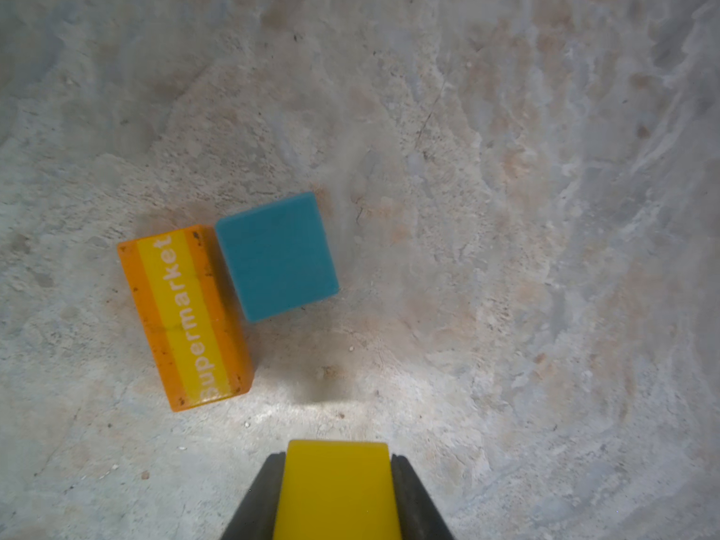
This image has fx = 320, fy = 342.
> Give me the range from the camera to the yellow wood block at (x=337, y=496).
7.7 cm.
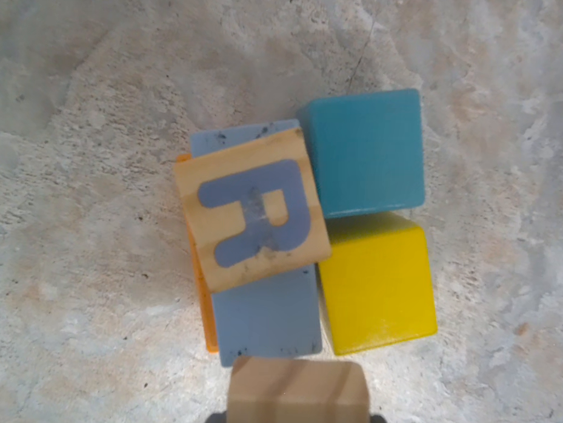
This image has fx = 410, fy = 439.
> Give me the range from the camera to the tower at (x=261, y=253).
9.3 cm.
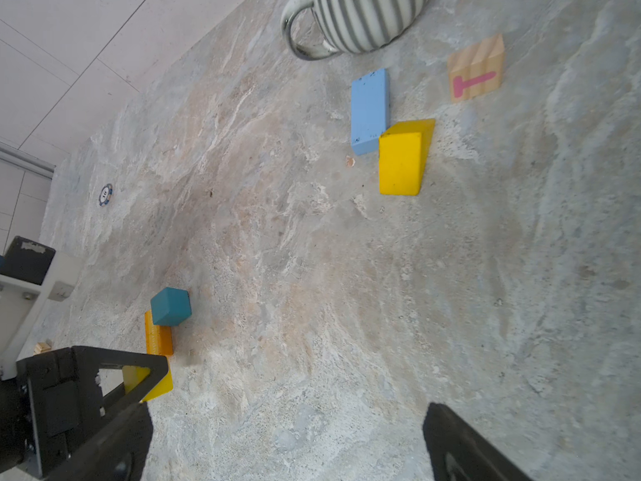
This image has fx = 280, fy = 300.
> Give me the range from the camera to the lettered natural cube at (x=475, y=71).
20.5 cm.
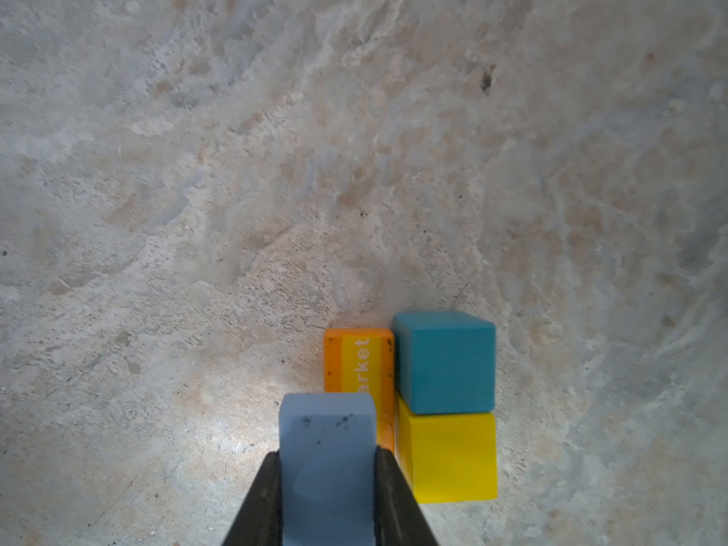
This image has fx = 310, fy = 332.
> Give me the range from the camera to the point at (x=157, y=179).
12.5 cm.
